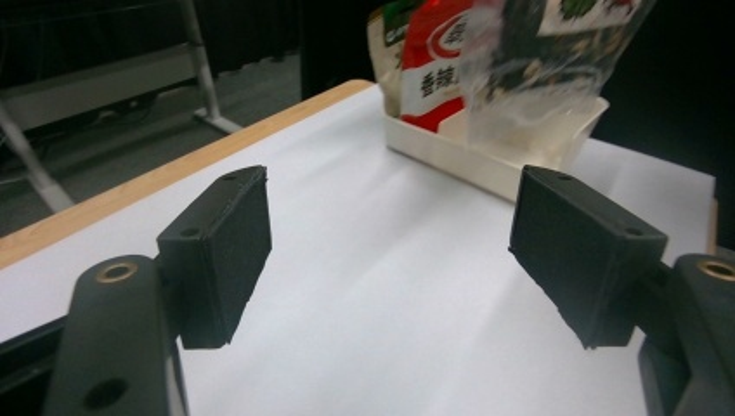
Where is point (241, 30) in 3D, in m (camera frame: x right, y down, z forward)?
(-0.810, -1.147, 2.409)

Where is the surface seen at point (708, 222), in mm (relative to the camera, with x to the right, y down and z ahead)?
(377, 16, 414)

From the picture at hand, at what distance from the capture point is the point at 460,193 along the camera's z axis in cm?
43.9

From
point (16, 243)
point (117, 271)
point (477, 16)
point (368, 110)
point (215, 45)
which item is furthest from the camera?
point (215, 45)

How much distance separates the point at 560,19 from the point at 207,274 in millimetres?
269

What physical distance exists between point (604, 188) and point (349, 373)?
38.4 cm

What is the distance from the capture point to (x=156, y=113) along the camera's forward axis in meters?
2.00

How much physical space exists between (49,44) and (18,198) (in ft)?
2.15

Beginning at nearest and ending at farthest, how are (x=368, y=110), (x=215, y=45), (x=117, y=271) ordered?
1. (x=117, y=271)
2. (x=368, y=110)
3. (x=215, y=45)

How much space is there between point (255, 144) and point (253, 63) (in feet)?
7.75

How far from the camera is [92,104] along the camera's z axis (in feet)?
4.94

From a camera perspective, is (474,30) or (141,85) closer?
(474,30)

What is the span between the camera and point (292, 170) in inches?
18.26

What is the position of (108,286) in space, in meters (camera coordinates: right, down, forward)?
(-0.045, 0.014, 0.065)

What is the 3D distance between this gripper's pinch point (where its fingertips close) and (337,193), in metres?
0.33

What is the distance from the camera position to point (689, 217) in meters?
0.42

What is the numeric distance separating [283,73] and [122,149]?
3.858ft

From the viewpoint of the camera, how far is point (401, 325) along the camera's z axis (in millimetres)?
301

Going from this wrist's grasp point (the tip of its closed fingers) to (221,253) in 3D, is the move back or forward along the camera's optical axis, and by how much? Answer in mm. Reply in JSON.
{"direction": "back", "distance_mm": 33}

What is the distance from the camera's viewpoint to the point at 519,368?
276 millimetres

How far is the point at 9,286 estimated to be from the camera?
31.6cm

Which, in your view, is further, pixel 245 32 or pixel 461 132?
pixel 245 32

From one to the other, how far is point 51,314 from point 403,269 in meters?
0.29

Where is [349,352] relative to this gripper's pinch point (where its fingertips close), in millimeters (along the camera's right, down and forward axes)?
(-18, 113, 173)

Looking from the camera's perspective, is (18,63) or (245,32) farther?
(245,32)

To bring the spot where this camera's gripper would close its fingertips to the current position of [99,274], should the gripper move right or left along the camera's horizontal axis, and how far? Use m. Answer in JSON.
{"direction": "left", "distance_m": 0.053}

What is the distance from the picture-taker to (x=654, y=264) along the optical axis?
0.07 meters
